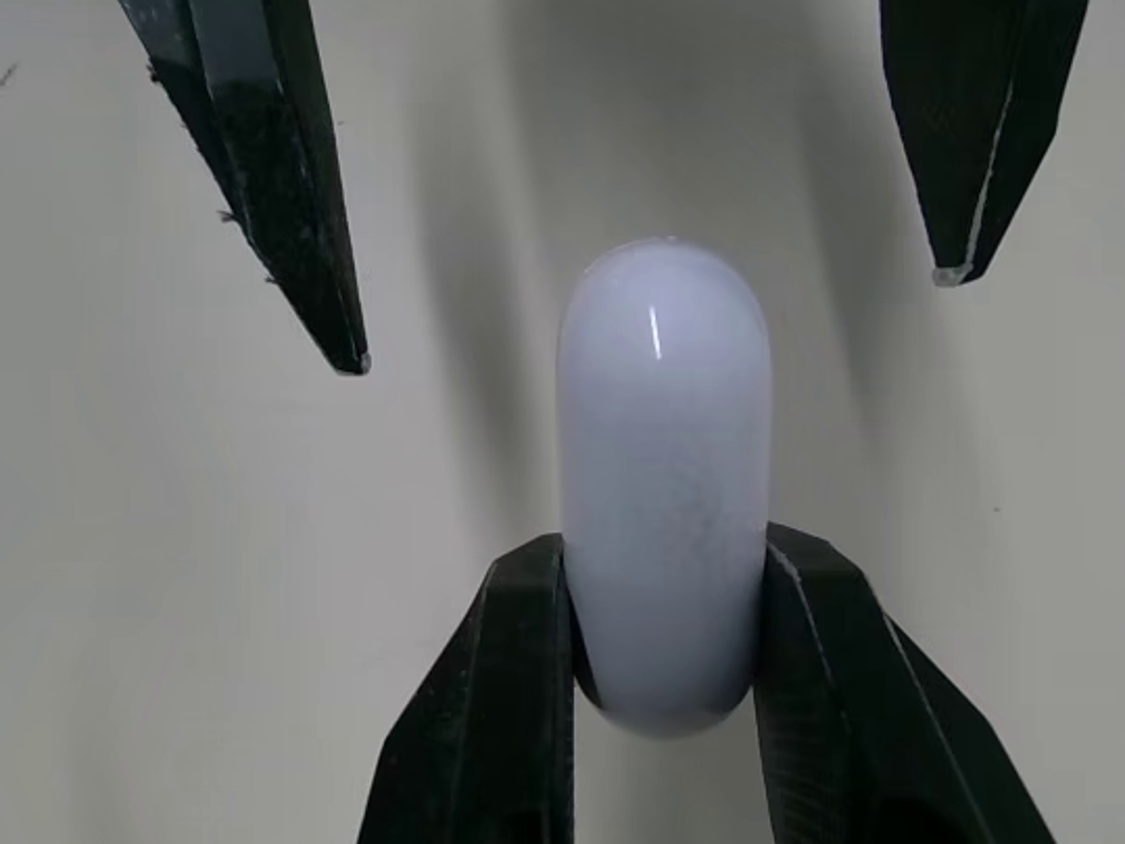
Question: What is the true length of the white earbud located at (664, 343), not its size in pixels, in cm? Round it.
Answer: 5 cm

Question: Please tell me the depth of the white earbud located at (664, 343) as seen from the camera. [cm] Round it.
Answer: 7 cm

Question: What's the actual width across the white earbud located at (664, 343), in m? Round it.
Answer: 0.02 m

